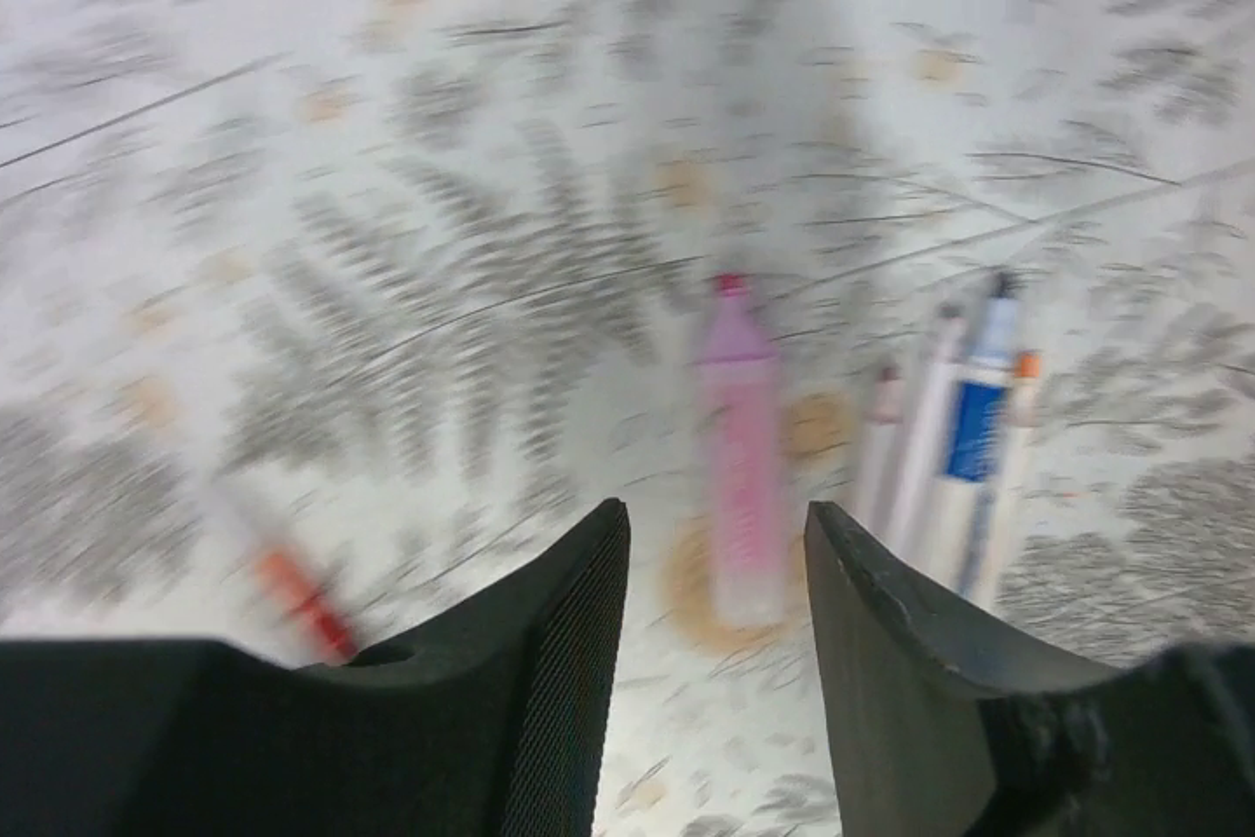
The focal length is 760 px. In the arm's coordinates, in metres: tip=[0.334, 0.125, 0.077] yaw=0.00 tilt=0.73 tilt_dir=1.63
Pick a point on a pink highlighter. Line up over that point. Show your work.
Pink highlighter: pixel (738, 358)
Spot straight below the gripper: (733, 458)
Gap right in the picture ≈ 0.001 m
Gap up in the picture ≈ 0.028 m
Picture right, in the arm's axes = (cos(yaw), sin(yaw)) = (cos(0.00), sin(0.00)) = (1.000, 0.000)
Picture up, in the arm's axes = (-sin(yaw), cos(yaw)) = (0.000, 1.000)
Move = gap right · picture right + gap up · picture up = 0.001 · (1.000, 0.000) + 0.028 · (0.000, 1.000) = (0.001, 0.028) m
Target = tip + move = (0.334, 0.125) + (0.001, 0.028) = (0.335, 0.153) m
Distance to move = √(0.001² + 0.028²) = 0.028 m
Lined up before the move (within 0.02 m)? 0.028 ≥ 0.02, so no
